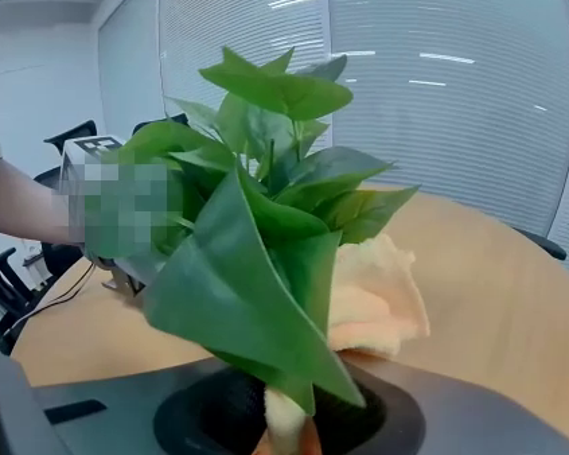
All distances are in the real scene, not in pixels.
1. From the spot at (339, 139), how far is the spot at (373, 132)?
About 14.7 cm.
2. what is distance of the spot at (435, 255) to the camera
About 28.8 cm.
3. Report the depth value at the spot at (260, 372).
About 7.5 cm.
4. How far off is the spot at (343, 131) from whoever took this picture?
About 82.6 cm.
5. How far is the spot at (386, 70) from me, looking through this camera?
About 65.0 cm.
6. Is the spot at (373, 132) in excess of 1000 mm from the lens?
No.
